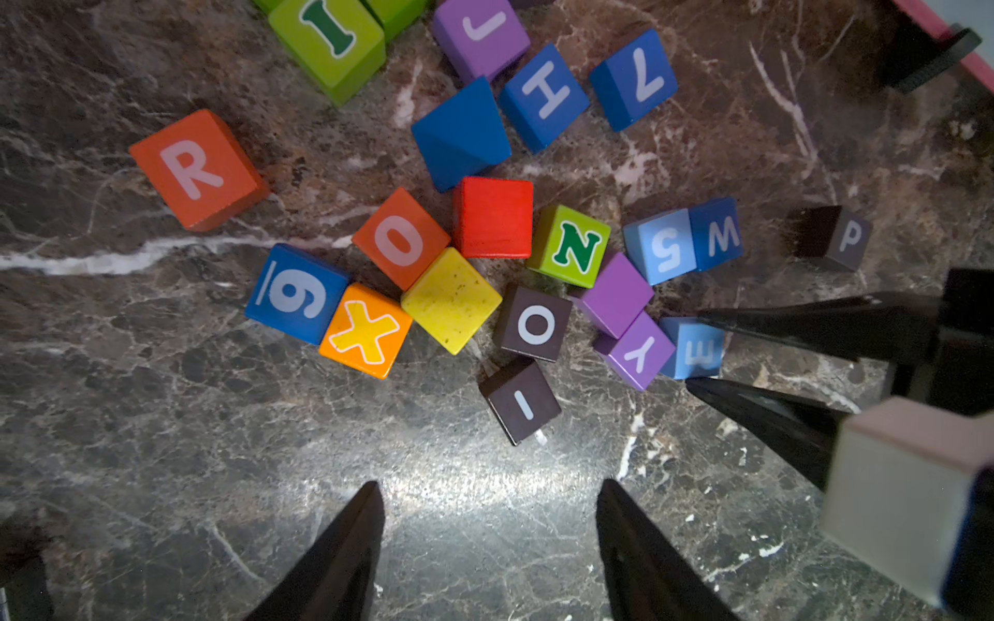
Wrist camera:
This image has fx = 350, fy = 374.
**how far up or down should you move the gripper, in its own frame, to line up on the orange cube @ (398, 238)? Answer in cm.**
4.5 up

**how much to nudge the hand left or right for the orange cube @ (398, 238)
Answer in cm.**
3.7 left

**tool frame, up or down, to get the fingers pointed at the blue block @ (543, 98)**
up

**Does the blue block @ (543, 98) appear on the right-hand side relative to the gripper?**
yes

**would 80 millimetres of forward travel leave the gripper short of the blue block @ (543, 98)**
yes

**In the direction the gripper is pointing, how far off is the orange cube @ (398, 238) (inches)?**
3.0

